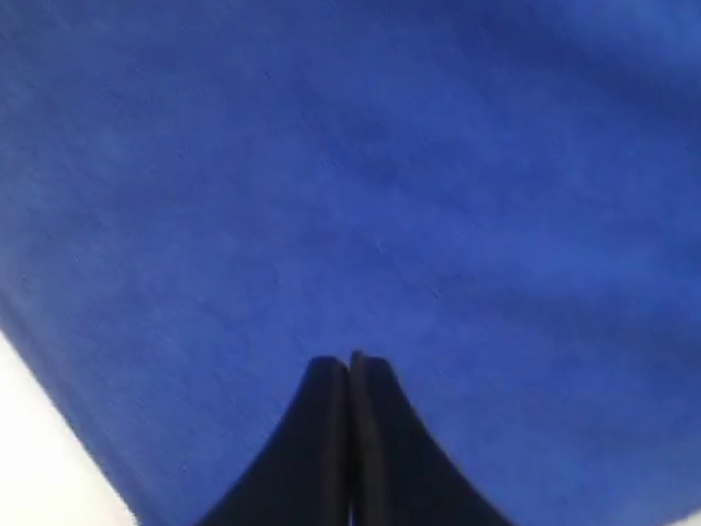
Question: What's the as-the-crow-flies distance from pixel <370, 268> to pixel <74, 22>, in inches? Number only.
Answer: 3.4

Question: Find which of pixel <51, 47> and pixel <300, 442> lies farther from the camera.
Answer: pixel <51, 47>

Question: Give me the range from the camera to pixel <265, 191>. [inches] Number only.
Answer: 6.6

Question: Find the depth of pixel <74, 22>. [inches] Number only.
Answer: 5.8

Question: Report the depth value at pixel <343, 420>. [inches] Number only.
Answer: 3.7

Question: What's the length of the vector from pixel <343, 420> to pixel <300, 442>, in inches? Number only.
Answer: 0.3

